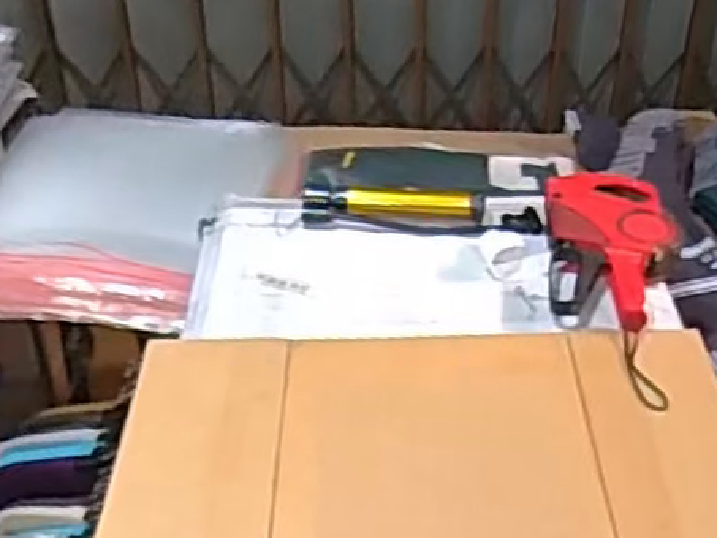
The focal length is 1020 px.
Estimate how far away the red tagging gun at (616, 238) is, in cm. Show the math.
Edges: (546, 183), (647, 318)
True span ≈ 17.1 cm
Span in pixels = √((647 − 546)² + (318 − 183)²) = 169 px
Depth = focal length × true span ÷ span in pixels = 1020 × 17.1 ÷ 169 = 103.2 cm
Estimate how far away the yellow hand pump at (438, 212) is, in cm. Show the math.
Edges: (302, 206), (547, 212)
True span ≈ 25.9 cm
Span in pixels = √((547 − 302)² + (212 − 206)²) = 245 px
Depth = focal length × true span ÷ span in pixels = 1020 × 25.9 ÷ 245 = 107.8 cm
